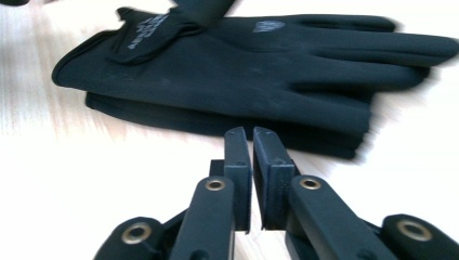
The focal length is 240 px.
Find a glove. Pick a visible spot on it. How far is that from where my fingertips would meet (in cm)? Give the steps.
Where the fingertips would meet: pixel (247, 143), depth ~ 11.2 cm
Glove: pixel (292, 70), depth ~ 12.7 cm
Ahead = object depth - fingertip depth = 12.7 - 11.2 = 1.5 cm
Right of the fingertips ~ 2.6 cm
Down from the fingertips ~ -3.8 cm
Total distance = sqrt(ahead**2 + right**2 + down**2) = sqrt(1.5**2 + 2.6**2 + (-3.8)**2) = 4.8 cm
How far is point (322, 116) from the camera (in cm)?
10.9
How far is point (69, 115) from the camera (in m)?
0.167
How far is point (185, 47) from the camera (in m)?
0.158
